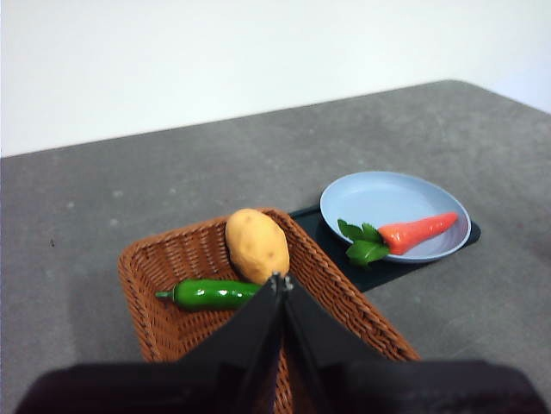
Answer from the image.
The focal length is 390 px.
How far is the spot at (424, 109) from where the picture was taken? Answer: approx. 91.9cm
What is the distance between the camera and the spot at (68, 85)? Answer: approx. 65.4cm
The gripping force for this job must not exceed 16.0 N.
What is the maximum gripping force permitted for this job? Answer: 16.0 N
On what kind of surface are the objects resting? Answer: The objects are resting on a plain, flat grey surface.
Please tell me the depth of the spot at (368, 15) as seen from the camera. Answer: approx. 87.8cm
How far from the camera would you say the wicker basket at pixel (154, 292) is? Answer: approx. 40.1cm
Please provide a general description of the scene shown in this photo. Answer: A brown woven basket holds a long green vegetable and a rounded yellow-orange item. Beside it, a light blue plate on a dark flat item holds an orange-red carrot with green leaves. Dark gripper parts are visible at the bottom of the view.
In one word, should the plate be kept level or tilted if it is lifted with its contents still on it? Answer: Level
